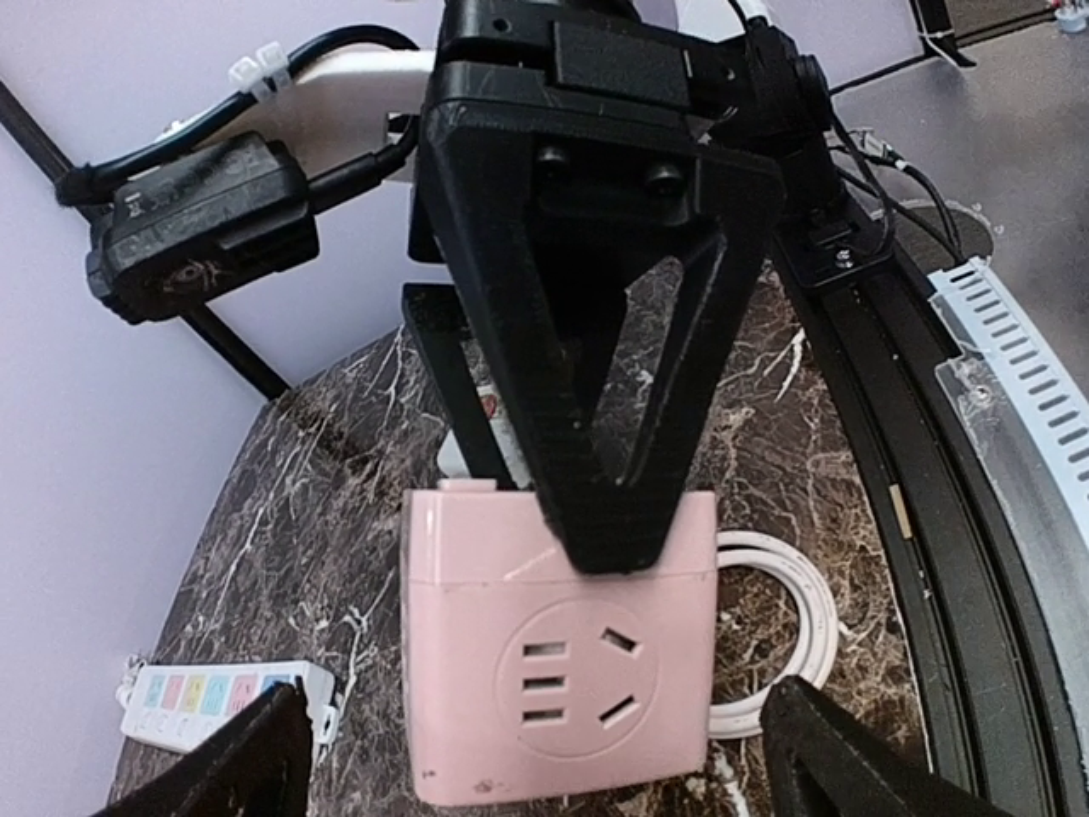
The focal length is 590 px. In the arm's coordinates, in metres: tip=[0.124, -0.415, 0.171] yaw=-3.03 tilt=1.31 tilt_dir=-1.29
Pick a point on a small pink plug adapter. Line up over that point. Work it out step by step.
Small pink plug adapter: at (557, 681)
Spot straight below the gripper: (544, 720)
Gap right in the image: about 0.003 m
Gap up in the image: about 0.008 m
Image right, in the arm's axes = (cos(yaw), sin(yaw)) = (cos(-3.03), sin(-3.03)) = (-0.994, -0.111)
Image up, in the arm's axes = (-sin(yaw), cos(yaw)) = (0.111, -0.994)
Move = gap right * image right + gap up * image up = 0.003 * (-0.994, -0.111) + 0.008 * (0.111, -0.994) = (-0.002, -0.008) m
New position = tip + move = (0.124, -0.415) + (-0.002, -0.008) = (0.122, -0.423) m
Distance to move = sqrt((-0.002)^2 + (-0.008)^2) = 0.008 m
Lined up before moving (within 0.02 m)? 0.008 < 0.02, so yes
